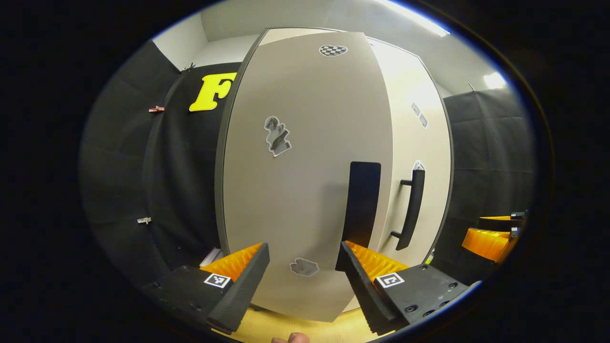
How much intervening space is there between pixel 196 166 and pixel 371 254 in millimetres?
868

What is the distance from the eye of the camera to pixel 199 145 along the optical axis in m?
0.68

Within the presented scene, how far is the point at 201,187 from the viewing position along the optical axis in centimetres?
69.0

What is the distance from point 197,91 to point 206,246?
1093 millimetres

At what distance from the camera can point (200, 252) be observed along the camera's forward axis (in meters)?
0.67

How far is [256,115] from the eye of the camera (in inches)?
8.51

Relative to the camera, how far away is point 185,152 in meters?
0.65

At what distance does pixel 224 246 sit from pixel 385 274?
30.4 centimetres

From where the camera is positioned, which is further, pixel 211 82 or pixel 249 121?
pixel 211 82

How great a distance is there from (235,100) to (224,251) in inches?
14.03

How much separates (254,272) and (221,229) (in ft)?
0.68

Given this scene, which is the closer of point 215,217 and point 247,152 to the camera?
point 247,152

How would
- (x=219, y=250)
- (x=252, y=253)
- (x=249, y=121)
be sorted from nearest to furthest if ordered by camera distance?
(x=252, y=253) < (x=249, y=121) < (x=219, y=250)

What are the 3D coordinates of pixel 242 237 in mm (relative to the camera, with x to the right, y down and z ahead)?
(-110, 130, 232)

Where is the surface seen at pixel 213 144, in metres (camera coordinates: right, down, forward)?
(-0.489, -0.176, 0.701)

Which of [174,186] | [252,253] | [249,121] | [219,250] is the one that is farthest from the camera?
[174,186]

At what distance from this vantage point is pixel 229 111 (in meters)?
0.24

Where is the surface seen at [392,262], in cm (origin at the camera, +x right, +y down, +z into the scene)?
(6.9, 7.9, 8.4)

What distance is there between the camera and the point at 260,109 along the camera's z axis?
0.21 m

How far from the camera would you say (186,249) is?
2.068ft

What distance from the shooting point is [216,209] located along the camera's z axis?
0.26 metres

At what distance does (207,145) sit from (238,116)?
0.62 metres

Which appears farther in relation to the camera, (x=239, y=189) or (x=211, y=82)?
(x=211, y=82)
